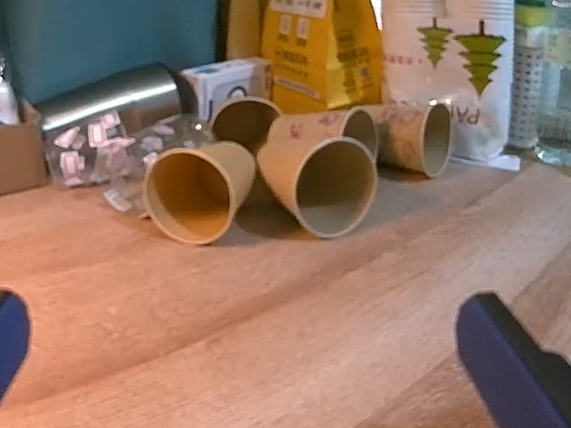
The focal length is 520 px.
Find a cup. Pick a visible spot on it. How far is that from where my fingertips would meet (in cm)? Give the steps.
Where the fingertips would meet: pixel (236, 291), depth ≈ 13.1 cm
Cup: pixel (413, 134), depth ≈ 44.7 cm
Forward = object depth − fingertip depth = 44.7 − 13.1 = 31.6 cm
Right of the fingertips ≈ 15.8 cm
Down from the fingertips ≈ -5.5 cm
Distance = √(forward² + right² + down²) = √(31.6² + 15.8² + (-5.5)²) = 35.8 cm
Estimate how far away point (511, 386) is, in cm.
8.0
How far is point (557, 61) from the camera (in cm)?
45.0
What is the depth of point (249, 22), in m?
0.630
